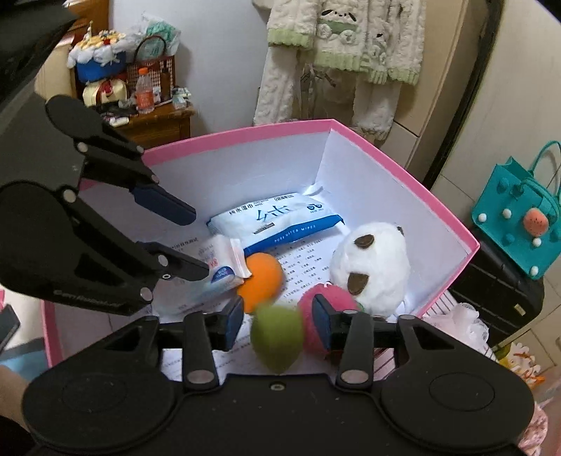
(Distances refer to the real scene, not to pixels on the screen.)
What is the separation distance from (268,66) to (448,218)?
0.714m

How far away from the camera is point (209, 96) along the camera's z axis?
113.1cm

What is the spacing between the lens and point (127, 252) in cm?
11.0

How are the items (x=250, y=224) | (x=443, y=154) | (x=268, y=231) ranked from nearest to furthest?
(x=268, y=231)
(x=250, y=224)
(x=443, y=154)

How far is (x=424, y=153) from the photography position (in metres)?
0.932

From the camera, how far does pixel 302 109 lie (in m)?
1.193

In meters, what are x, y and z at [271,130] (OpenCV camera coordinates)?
(-0.005, -0.106, 0.232)

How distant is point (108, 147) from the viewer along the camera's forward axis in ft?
0.442

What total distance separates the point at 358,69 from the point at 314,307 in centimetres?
76.5

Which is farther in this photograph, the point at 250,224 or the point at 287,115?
the point at 287,115

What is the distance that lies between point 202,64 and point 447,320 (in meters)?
1.301

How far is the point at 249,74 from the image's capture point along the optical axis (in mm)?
1127

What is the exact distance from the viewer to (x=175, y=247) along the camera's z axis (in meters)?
0.254

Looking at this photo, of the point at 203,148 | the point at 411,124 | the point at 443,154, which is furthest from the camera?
the point at 411,124

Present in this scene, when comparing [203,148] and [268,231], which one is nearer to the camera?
[203,148]

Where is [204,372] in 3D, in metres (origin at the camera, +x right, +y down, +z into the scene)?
(-0.019, 0.035, 0.062)

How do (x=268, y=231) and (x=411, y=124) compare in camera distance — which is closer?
(x=268, y=231)

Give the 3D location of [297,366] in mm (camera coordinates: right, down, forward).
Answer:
(17, 98, 191)

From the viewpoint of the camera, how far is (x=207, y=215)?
270 millimetres

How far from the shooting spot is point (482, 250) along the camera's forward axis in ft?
1.772

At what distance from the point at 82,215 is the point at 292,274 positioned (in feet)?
0.639

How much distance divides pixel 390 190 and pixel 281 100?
64.3 centimetres

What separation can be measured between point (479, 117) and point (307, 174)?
70.0cm
